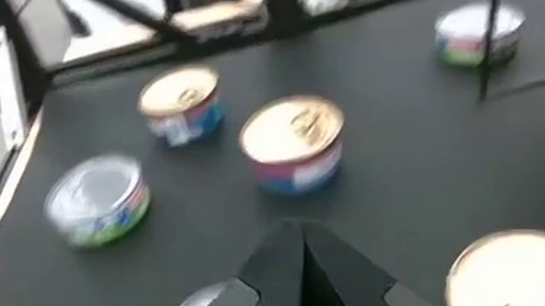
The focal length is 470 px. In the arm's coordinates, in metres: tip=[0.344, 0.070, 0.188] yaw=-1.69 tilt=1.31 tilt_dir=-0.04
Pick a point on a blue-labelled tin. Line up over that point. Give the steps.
Blue-labelled tin: at (180, 105)
Spot straight below the gripper: below the picture
Offset right in the picture ≈ -0.130 m
Offset up in the picture ≈ 0.333 m
Picture right, in the arm's axes = (cos(yaw), sin(yaw)) = (cos(-1.69), sin(-1.69)) = (-0.119, -0.993)
Picture up, in the arm's axes = (-sin(yaw), cos(yaw)) = (0.993, -0.119)
Move = offset right × picture right + offset up × picture up = -0.130 × (-0.119, -0.993) + 0.333 × (0.993, -0.119) = (0.346, 0.089) m
New position = tip + move = (0.344, 0.070) + (0.346, 0.089) = (0.690, 0.159) m
Distance to move = √(0.346² + 0.089²) = 0.357 m
Lined up to begin with (within 0.02 m)? 0.357 ≥ 0.02, so no
